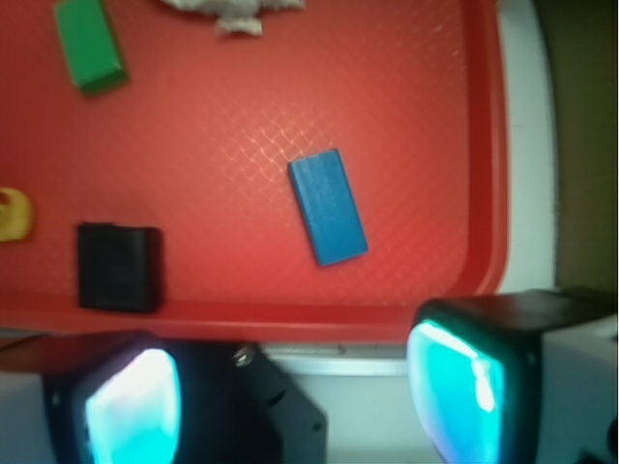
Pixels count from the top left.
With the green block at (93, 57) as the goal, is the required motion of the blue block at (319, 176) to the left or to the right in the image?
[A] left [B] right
A
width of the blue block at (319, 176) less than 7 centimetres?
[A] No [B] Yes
B
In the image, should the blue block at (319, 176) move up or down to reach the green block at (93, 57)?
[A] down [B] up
B
